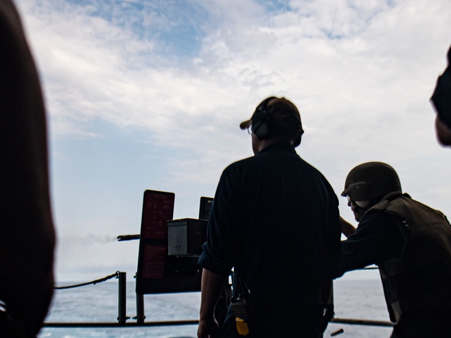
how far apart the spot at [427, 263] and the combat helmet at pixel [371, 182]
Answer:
Estimated: 1.7 feet.
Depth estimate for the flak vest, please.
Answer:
About 8.0 feet.
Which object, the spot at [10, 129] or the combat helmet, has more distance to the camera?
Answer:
The combat helmet is more distant.
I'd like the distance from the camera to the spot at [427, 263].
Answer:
8.0 feet or so.
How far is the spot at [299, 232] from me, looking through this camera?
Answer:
About 7.2 feet.
